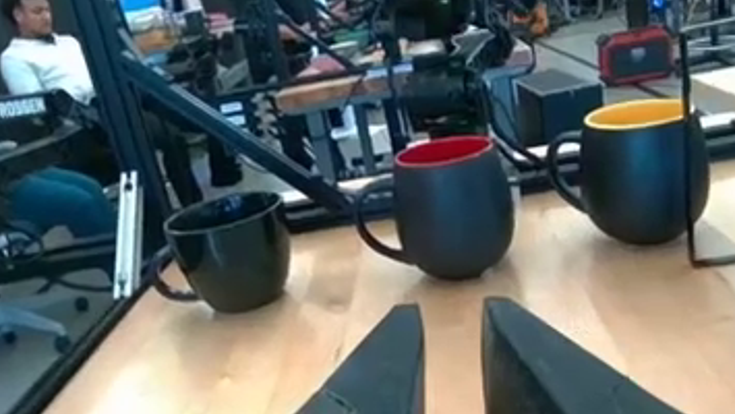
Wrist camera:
Point <528, 394> from point <613, 54>, distance (cm)? Digits only.
=> 415.2
Is it the case that point <642, 54> is closer to the camera than point <528, 394>?
=> no
Say how much deeper point <613, 54> sits than point <315, 176>. Measure in cm. Digits only.
=> 310.6
Estimate how far from the lens point <174, 102> is. Measure in cm. Digits only.
=> 75.7
Please tell me the depth of point <442, 54> as seen from the camera. Measure in cm. Digits only.
=> 71.7
